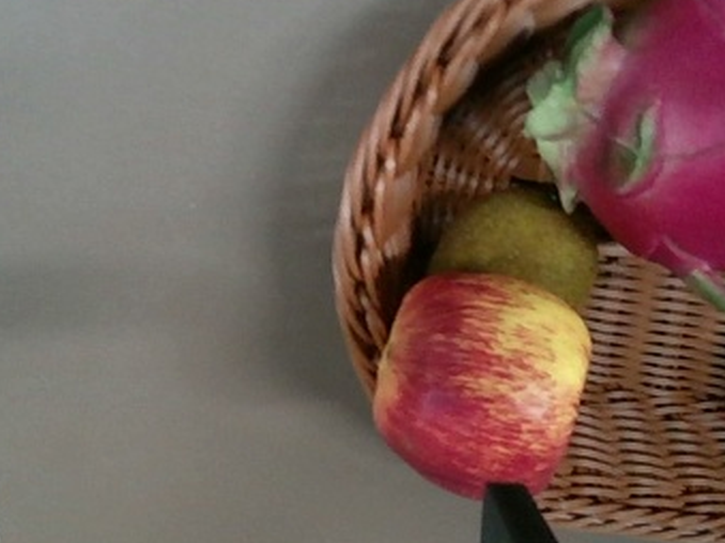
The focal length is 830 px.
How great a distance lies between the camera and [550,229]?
30.3cm

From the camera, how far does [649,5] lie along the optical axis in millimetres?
273

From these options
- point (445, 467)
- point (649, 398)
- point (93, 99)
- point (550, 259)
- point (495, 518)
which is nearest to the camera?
point (495, 518)

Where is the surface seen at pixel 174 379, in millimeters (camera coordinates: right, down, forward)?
(-86, 49, 373)

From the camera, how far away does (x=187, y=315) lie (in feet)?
1.191

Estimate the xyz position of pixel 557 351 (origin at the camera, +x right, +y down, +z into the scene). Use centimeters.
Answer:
(5.7, 2.3, 25.5)

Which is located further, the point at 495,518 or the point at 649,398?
the point at 649,398

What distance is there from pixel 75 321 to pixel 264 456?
108 millimetres

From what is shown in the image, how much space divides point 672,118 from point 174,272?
208 millimetres

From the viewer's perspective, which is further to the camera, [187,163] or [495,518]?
[187,163]

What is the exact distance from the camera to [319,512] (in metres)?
0.405

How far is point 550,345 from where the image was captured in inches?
10.03

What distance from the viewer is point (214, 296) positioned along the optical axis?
14.22 inches

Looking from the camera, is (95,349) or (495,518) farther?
(95,349)

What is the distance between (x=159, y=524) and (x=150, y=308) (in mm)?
112

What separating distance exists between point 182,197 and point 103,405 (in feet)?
0.346

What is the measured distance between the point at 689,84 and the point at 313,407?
8.50 inches

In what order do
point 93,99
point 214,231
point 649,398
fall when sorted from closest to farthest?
point 93,99 → point 214,231 → point 649,398

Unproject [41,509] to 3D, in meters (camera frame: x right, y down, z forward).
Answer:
(-0.153, 0.113, 0.390)

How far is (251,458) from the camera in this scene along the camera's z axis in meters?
0.391

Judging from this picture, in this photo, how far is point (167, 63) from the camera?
0.324m

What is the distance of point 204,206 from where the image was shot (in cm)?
34.7

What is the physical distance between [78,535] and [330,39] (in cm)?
26.2
